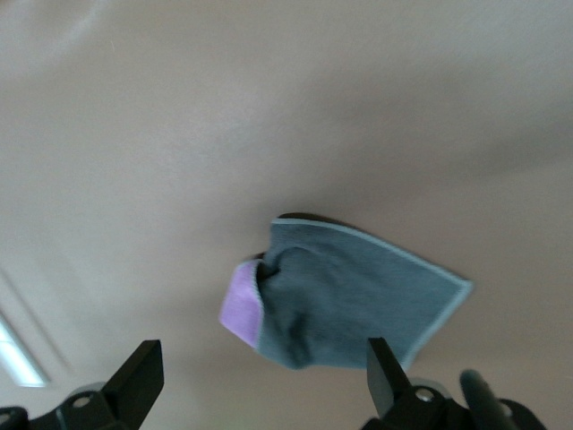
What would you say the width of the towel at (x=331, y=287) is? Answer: 0.195 meters
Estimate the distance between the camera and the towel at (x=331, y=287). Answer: 0.342 meters
